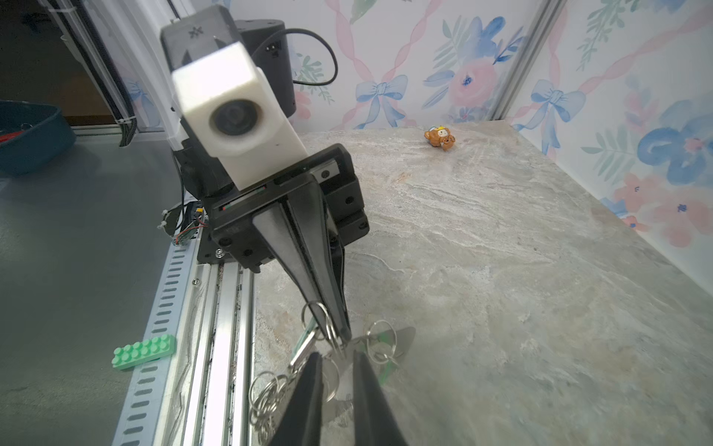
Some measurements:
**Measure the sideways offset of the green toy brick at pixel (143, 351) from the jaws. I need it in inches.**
left by 9.3 inches

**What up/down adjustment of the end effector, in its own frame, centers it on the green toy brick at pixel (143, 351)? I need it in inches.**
down by 6.8 inches

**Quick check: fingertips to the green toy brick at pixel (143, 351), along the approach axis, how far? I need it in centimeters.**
about 13.8 centimeters

